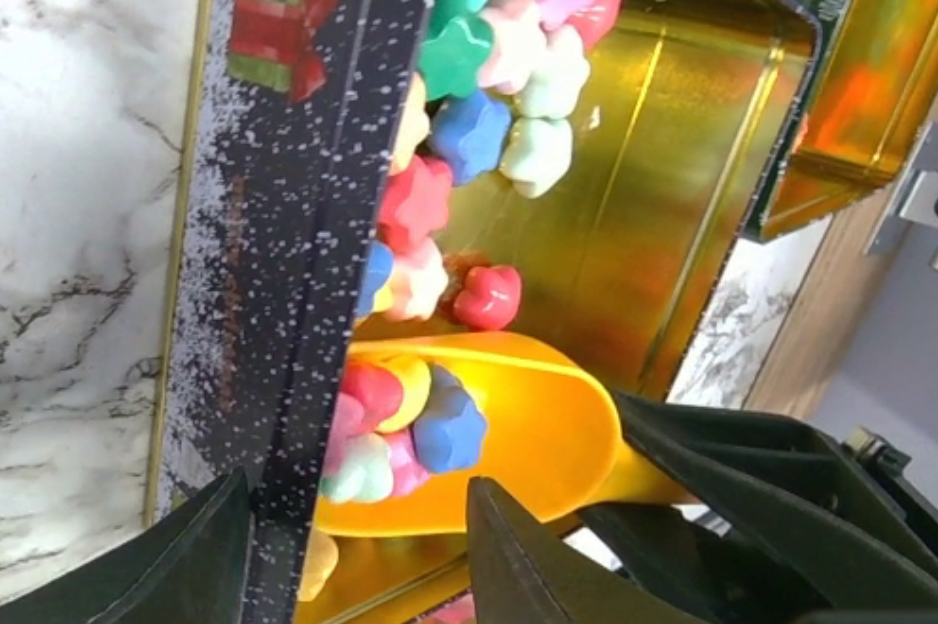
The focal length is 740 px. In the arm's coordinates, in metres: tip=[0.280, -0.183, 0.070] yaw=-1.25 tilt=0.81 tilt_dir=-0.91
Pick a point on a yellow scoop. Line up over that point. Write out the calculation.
Yellow scoop: pixel (558, 450)
Going straight down, the gripper lands at: (201, 380)
Error right in the picture ≈ 0.084 m
Error up in the picture ≈ -0.042 m
Picture right, in the arm's axes = (cos(yaw), sin(yaw)) = (cos(-1.25), sin(-1.25)) = (0.315, -0.949)
Picture up, in the arm's axes = (-sin(yaw), cos(yaw)) = (0.949, 0.315)
Move = error right × picture right + error up × picture up = 0.084 × (0.315, -0.949) + (-0.042) × (0.949, 0.315) = (-0.013, -0.093) m
New position = tip + move = (0.280, -0.183) + (-0.013, -0.093) = (0.267, -0.276) m
Distance to move = √((-0.013)² + (-0.093)²) = 0.094 m
Lined up before moving (within 0.02 m)? 0.094 ≥ 0.02, so no
